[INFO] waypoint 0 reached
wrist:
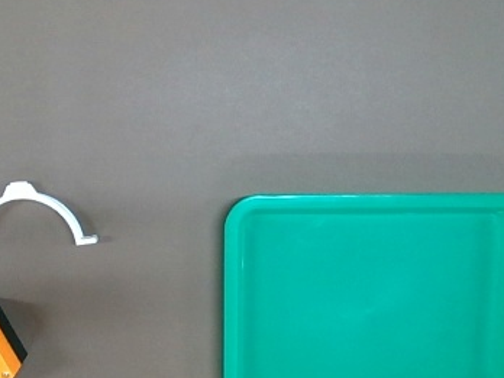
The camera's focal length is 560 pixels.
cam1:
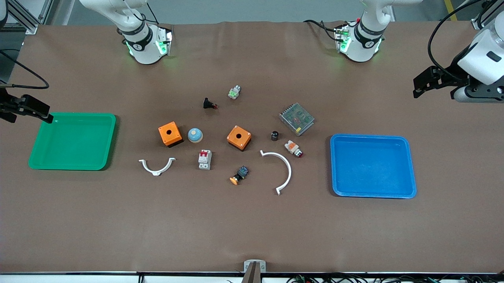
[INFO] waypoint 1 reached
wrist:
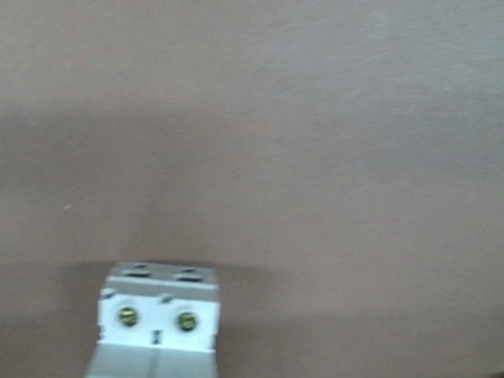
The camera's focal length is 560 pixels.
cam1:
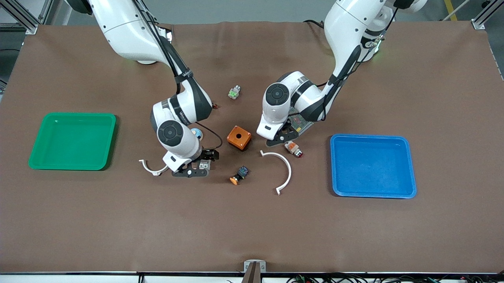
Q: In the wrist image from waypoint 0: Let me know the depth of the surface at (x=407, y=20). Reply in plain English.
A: Roughly 0.621 m from the viewpoint.
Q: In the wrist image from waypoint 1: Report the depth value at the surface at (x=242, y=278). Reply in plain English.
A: Depth: 0.210 m.
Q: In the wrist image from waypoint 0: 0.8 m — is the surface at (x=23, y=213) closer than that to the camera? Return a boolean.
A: True
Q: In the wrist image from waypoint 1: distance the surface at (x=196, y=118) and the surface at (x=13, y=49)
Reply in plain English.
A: I'd say 0.069 m.
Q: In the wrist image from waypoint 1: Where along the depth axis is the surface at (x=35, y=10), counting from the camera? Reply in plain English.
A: 0.188 m.
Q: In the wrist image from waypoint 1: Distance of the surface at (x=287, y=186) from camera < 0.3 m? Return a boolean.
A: True
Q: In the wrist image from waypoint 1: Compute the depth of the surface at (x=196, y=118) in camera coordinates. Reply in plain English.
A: Maybe 0.199 m.
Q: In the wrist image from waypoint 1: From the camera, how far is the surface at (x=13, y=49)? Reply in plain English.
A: Approximately 0.189 m.
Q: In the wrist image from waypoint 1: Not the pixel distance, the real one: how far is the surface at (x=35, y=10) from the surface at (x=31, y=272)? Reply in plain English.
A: Estimated: 0.095 m.
